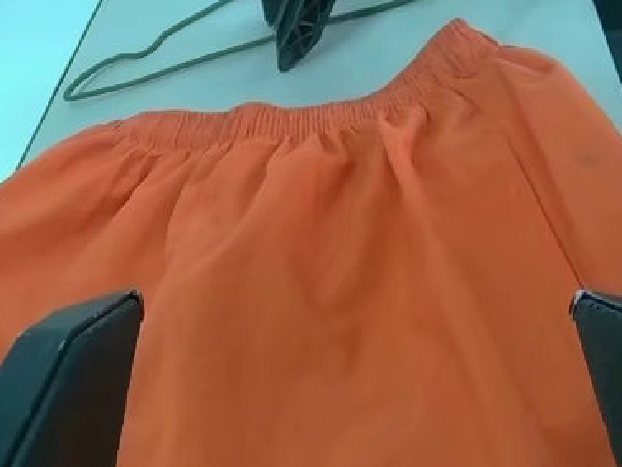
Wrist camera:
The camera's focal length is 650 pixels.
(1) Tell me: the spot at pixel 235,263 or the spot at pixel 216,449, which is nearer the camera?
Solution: That would be the spot at pixel 216,449.
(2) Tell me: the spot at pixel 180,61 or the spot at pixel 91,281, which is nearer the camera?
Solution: That would be the spot at pixel 91,281.
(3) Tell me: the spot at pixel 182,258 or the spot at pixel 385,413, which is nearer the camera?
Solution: That would be the spot at pixel 385,413.
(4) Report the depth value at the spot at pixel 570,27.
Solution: 333 millimetres from the camera.
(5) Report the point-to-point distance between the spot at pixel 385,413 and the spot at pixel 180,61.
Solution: The distance is about 331 millimetres.
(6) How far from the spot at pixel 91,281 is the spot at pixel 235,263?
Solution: It's about 89 millimetres.
